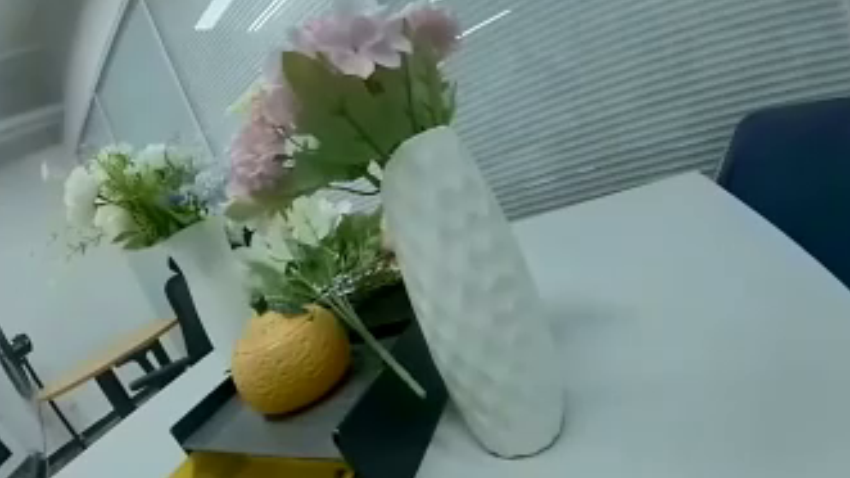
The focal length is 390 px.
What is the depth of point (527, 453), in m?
0.231
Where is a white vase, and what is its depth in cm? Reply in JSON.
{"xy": [463, 263], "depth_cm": 19.3}
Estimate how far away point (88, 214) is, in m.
0.333
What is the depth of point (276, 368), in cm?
27.2
